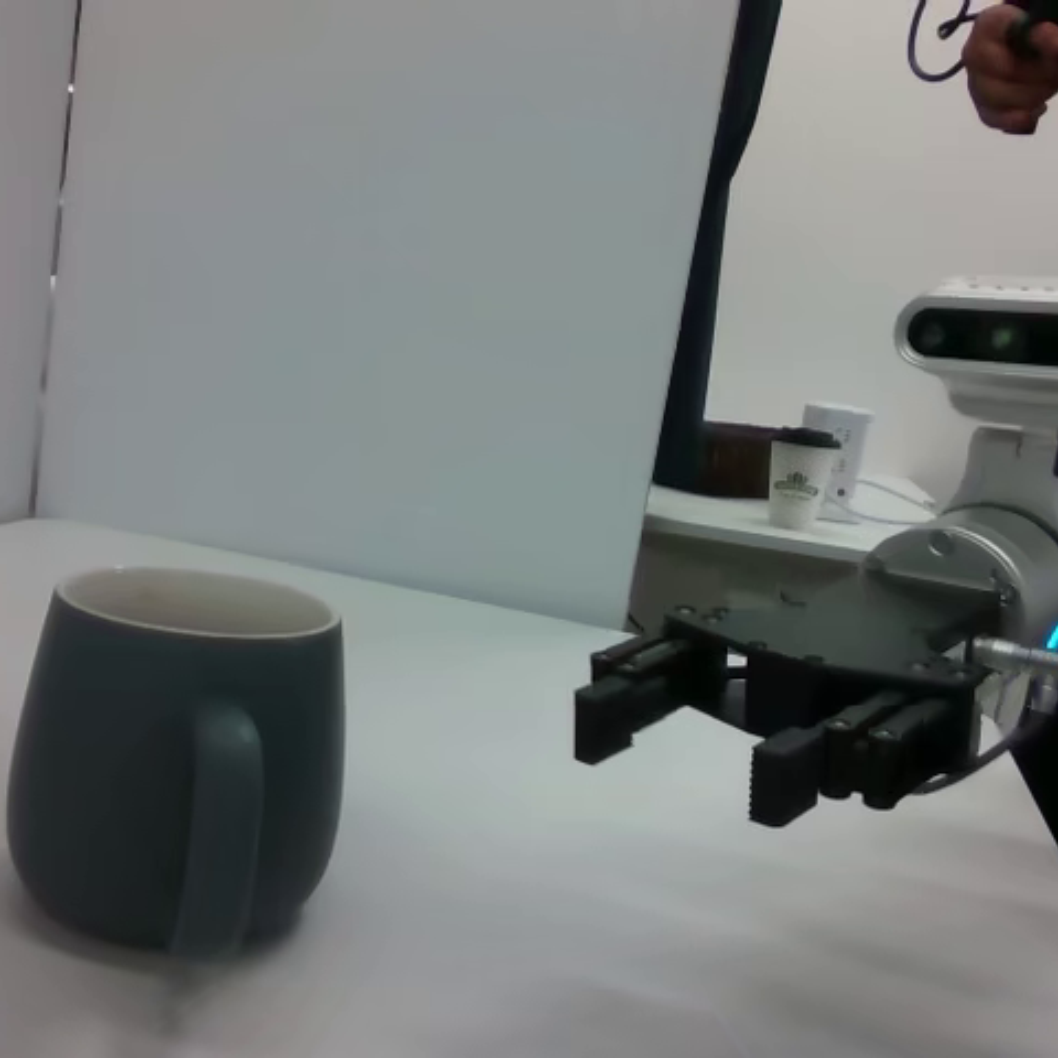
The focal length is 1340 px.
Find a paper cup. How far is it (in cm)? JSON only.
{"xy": [801, 472], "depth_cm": 192.6}
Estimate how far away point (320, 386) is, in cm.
91.5
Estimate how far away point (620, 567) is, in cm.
89.1
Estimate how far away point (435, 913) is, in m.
0.449
